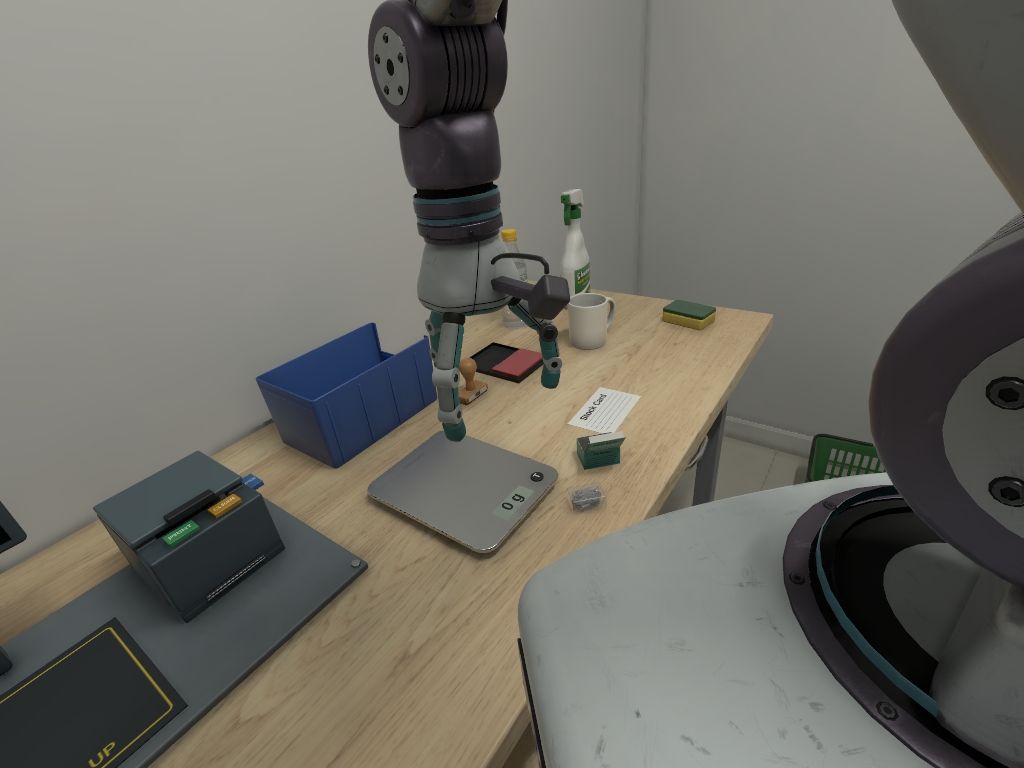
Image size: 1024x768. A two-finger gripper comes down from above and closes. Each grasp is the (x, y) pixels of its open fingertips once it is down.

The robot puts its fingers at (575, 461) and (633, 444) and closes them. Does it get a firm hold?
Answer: Yes

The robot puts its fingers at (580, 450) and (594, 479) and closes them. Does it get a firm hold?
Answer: No

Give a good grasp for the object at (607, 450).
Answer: [[575, 458], [632, 445]]

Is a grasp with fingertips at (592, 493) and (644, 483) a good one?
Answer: No

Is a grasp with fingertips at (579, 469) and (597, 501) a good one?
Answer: No

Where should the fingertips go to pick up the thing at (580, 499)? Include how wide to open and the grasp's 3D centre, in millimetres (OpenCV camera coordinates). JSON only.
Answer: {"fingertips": [[559, 506], [614, 497]], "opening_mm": 72, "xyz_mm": [96, 151, 653]}

